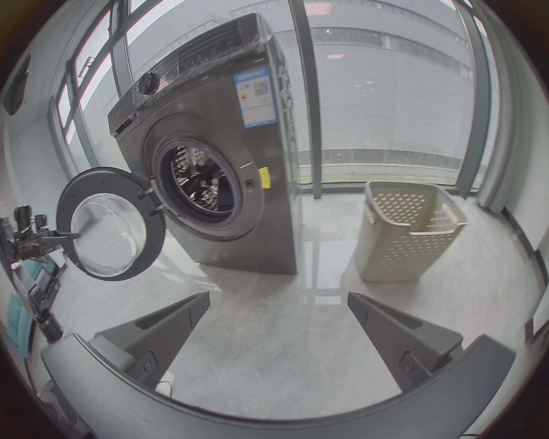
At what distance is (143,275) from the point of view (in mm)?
748

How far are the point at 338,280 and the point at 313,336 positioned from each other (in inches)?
10.14

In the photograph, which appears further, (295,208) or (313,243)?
(313,243)

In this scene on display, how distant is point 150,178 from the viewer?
42.7cm

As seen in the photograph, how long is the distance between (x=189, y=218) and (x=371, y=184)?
0.710 meters

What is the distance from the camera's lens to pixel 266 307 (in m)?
0.552

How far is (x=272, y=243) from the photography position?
50.7 cm

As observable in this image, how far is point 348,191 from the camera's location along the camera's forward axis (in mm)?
1079

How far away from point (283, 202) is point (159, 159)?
1.308ft

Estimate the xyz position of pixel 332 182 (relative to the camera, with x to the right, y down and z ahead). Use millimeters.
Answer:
(444, -282, 1094)

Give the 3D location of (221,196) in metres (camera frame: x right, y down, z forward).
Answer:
(-0.233, -0.094, 0.620)

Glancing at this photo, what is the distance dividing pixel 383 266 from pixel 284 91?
0.637 m

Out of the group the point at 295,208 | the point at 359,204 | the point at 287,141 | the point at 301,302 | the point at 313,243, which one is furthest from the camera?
the point at 359,204

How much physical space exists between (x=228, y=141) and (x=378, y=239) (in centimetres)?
50.2

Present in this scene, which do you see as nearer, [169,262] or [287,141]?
[287,141]

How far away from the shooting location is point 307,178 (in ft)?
3.508

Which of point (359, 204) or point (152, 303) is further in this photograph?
point (359, 204)

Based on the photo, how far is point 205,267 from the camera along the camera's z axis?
29.69 inches

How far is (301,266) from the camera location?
0.682m

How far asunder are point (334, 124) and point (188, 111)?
86.0 cm

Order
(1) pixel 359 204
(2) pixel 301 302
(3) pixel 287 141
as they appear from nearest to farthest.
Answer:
(3) pixel 287 141, (2) pixel 301 302, (1) pixel 359 204

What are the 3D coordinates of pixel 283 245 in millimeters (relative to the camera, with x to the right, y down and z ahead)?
(28, 94, 504)

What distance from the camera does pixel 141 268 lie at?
0.472m
